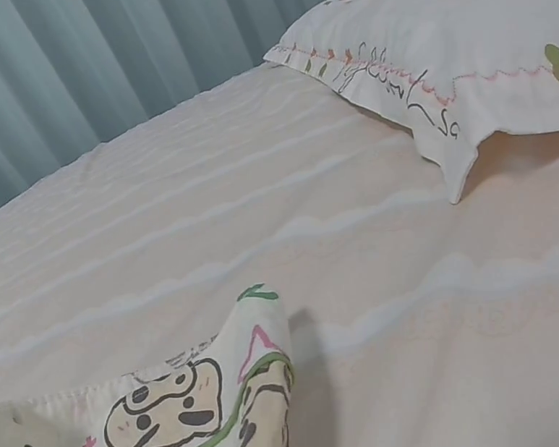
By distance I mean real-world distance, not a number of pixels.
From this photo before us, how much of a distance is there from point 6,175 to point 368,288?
5.101 feet

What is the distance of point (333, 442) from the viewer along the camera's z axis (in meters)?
0.09

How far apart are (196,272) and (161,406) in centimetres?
9.4

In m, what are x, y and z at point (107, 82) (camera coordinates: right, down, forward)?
(-0.552, -0.499, 1.210)

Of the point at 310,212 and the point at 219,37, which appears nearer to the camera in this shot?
the point at 310,212

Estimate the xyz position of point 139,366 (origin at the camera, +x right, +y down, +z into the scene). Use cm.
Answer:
(-6.2, 6.1, 15.0)

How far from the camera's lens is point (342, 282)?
6.07 inches

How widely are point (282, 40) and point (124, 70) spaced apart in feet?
2.29

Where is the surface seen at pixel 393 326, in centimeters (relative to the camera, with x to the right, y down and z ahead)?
(4.0, 3.4, 12.5)

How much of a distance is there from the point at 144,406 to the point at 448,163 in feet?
0.60

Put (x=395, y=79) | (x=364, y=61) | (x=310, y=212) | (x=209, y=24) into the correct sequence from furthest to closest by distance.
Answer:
(x=209, y=24), (x=364, y=61), (x=395, y=79), (x=310, y=212)

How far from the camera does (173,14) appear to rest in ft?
3.83

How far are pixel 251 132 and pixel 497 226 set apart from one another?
0.992 feet

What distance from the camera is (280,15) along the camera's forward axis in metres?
1.25

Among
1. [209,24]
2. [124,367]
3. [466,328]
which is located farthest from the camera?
[209,24]

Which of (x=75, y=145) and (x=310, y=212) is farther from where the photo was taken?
(x=75, y=145)

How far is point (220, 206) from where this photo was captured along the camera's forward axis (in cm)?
27.0

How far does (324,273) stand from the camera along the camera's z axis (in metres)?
0.16

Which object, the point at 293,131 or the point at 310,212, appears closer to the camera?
the point at 310,212

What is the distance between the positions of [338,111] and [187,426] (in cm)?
31.5

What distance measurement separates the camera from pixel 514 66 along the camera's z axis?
0.19 metres

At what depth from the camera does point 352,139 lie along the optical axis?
0.29 meters

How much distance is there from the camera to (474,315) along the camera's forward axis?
0.12 m
